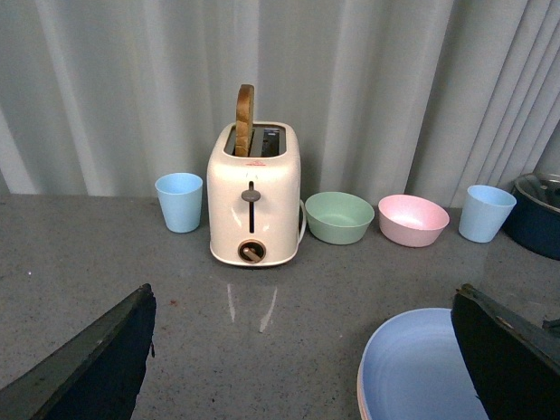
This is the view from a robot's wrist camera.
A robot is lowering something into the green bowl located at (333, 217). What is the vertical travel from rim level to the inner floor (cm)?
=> roughly 3.6 cm
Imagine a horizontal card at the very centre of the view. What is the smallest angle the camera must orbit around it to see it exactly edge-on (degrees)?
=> roughly 29 deg
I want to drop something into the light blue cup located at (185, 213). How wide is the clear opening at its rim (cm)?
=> roughly 7.9 cm
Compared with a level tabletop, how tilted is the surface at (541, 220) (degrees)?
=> roughly 85 deg
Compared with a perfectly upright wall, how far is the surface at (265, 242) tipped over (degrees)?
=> roughly 4 deg
